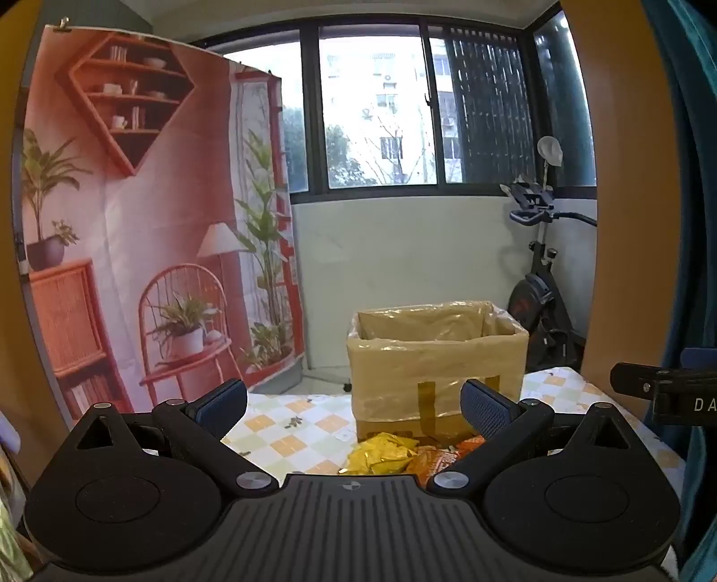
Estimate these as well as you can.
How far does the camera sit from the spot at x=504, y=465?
6.6 centimetres

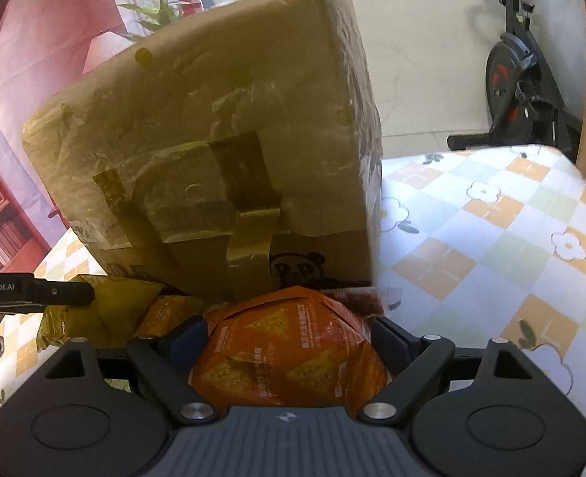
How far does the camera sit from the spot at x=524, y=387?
5.2 centimetres

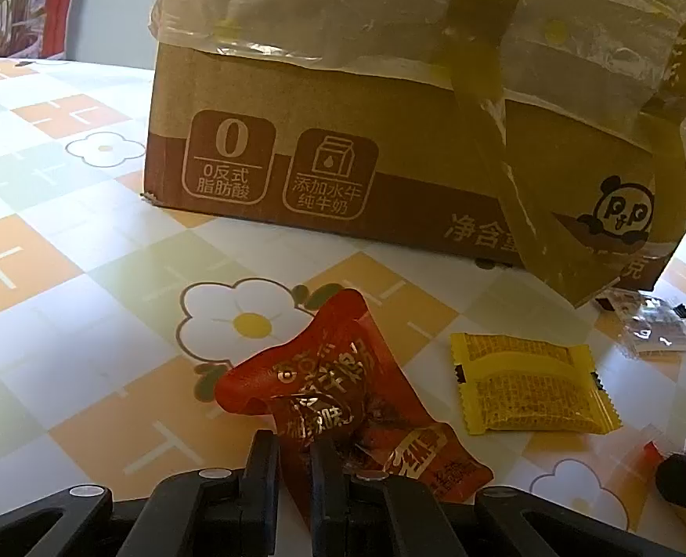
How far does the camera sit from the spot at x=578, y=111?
24.0 centimetres

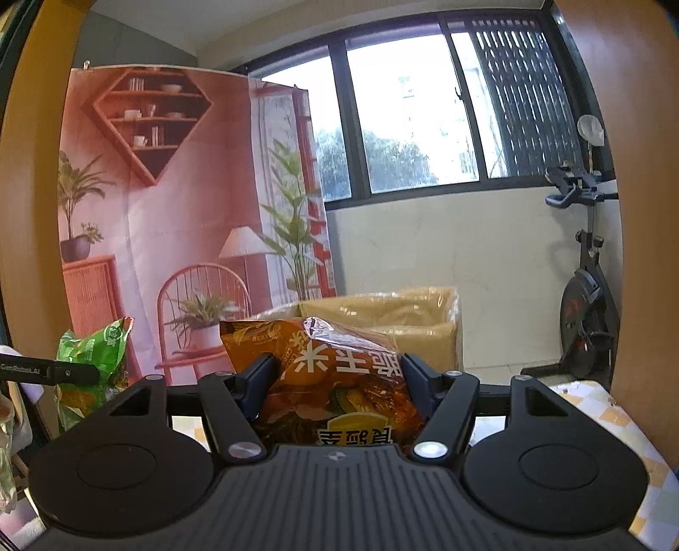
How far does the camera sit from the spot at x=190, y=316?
112.3 centimetres

